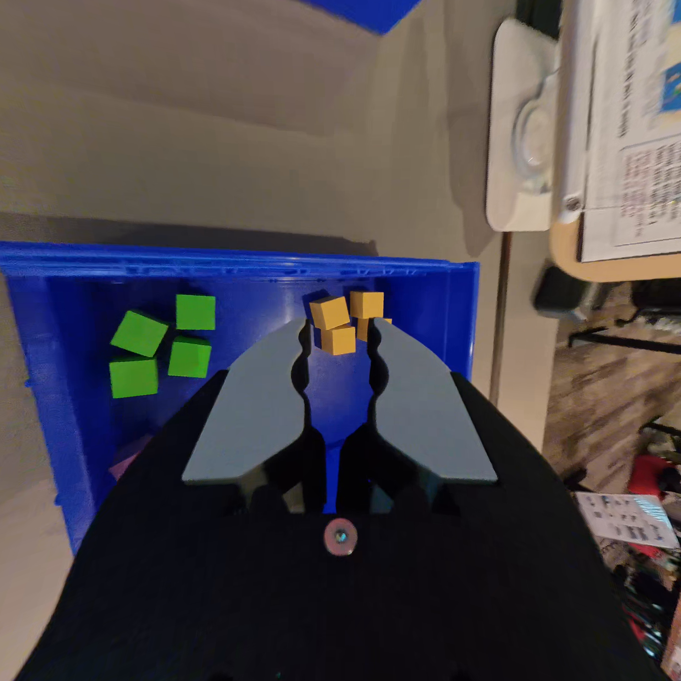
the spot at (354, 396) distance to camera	32.0 centimeters
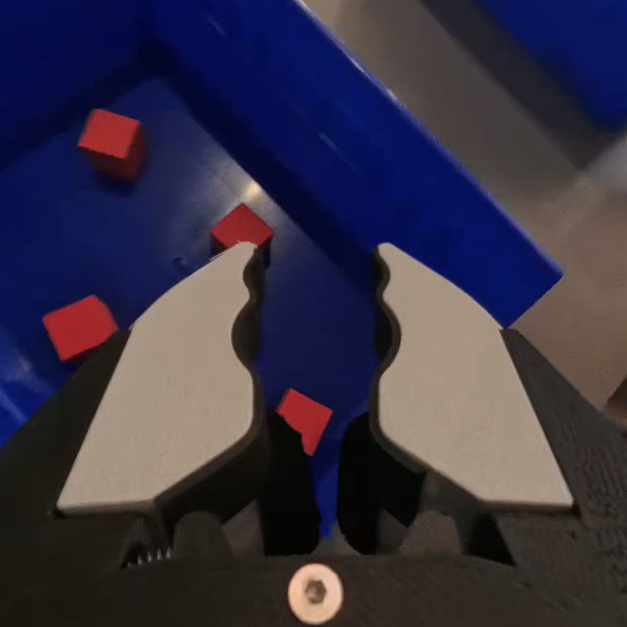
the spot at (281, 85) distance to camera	23.6 centimeters
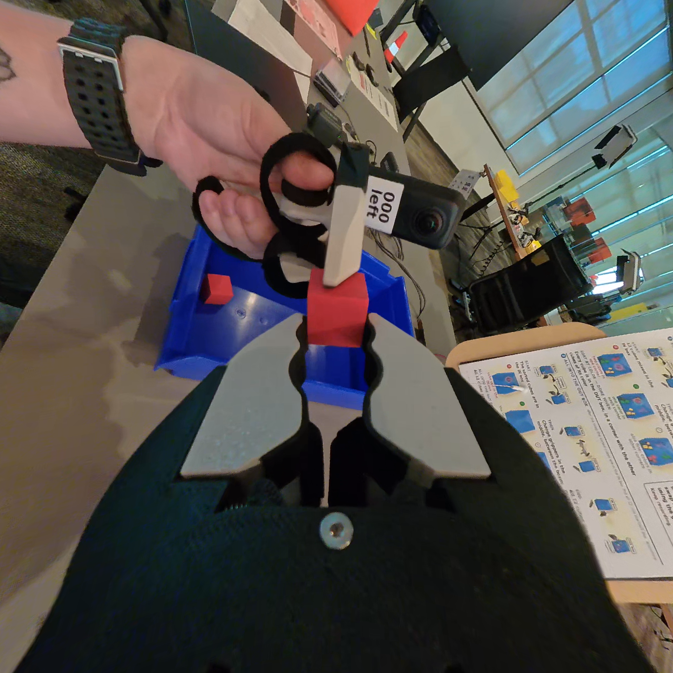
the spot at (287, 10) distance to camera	89.5 centimeters
